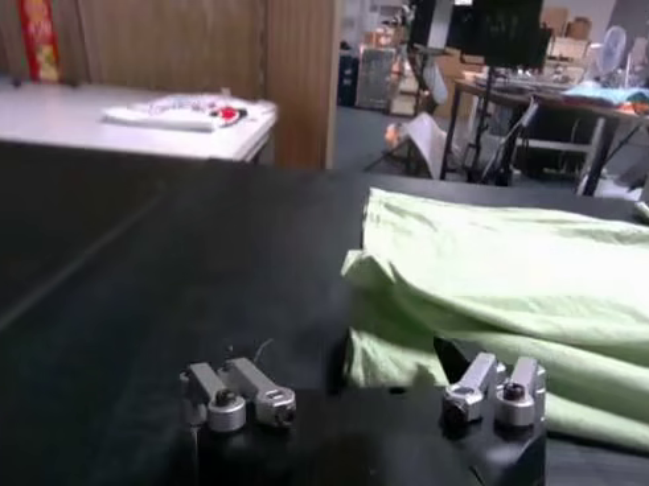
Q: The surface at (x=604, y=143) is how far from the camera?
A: 215.7 cm
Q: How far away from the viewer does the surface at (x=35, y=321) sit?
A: 25.6 cm
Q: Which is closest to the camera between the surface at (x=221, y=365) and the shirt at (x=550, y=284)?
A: the surface at (x=221, y=365)
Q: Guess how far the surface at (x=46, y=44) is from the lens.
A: 105.5 cm
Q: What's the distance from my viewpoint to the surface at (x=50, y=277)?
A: 29.9 cm
